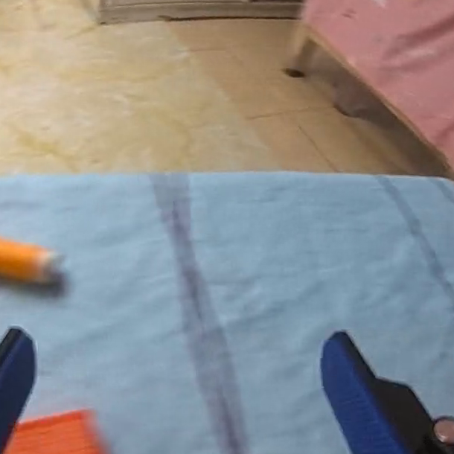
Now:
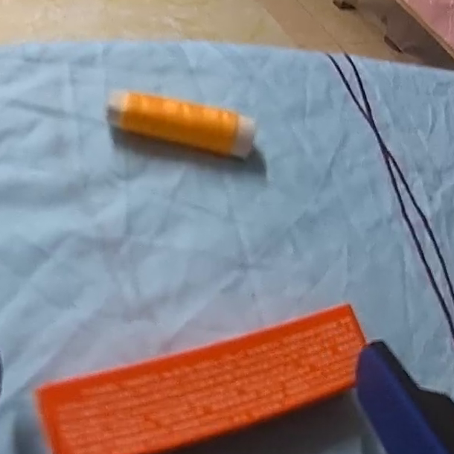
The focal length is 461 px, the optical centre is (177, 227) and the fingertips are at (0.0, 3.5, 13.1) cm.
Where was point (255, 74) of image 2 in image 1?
[78, 205]
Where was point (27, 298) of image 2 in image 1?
out of view
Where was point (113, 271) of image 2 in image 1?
out of view
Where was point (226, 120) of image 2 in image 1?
[32, 254]
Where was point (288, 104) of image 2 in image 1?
[100, 231]
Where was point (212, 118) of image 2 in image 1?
[22, 253]
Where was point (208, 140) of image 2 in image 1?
[19, 271]
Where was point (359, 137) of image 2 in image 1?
[161, 257]
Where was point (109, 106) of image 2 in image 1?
out of view
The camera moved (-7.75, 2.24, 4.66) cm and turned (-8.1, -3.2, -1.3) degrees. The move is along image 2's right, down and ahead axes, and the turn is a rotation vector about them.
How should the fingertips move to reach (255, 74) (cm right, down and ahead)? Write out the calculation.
In image 1: (78, 205)
Lens distortion: small
With the camera's turn undone = (78, 205) rotated by (8.1, 3.2, 1.3) degrees = (104, 137)
Parallax in x = 104 − 255 = -151 px
Pixels from centre = 104 − 177 = -73 px
Depth = (focal length × move right − pixels from centre × move ahead) ÷ parallax = (461 × (-7.75) − (-73) × 4.66) ÷ (-151) = (-3572.75 − (-340.18)) ÷ (-151) = -3232.57 ÷ (-151) = 21.4 cm
Right of the camera ≈ 3.8 cm
Down from the camera ≈ -7.4 cm
Offset = (right, down, depth) − fingertips = (3.8, -7.4, 21.4) − (0.0, 3.5, 13.1) = (3.8, -10.9, 8.3) cm
Is that point where the fingertips would close? no
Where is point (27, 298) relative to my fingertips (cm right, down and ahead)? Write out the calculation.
In image 1: out of view, so can't triangulate
Depth ≈ 13.9 cm
Right of the camera ≈ -4.8 cm
Down from the camera ≈ 2.3 cm
Offset = (right, down, depth) − fingertips = (-4.8, 2.3, 13.9) − (0.0, 3.5, 13.1) = (-4.8, -1.2, 0.8) cm
Is that point where the fingertips would close? maybe
